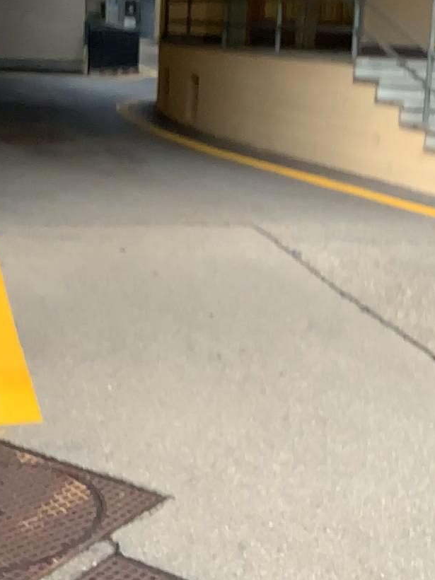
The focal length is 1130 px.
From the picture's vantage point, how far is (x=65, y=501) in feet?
10.5

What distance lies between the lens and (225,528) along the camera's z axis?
3.11 meters

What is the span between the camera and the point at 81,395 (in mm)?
3941

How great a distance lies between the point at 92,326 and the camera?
4.60 m

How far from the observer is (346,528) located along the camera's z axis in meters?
3.13

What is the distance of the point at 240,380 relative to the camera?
13.6 ft
